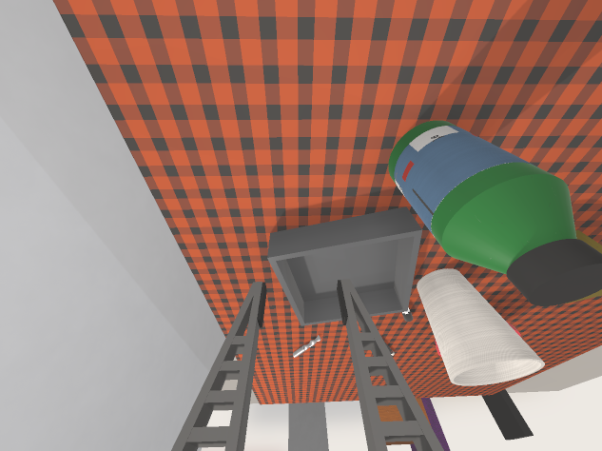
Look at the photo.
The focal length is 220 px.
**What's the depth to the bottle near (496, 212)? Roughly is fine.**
Maybe 101 mm.

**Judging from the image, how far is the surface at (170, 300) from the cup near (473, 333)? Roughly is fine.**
Roughly 586 mm in a straight line.

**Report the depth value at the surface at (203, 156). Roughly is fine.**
Somewhere near 182 mm.

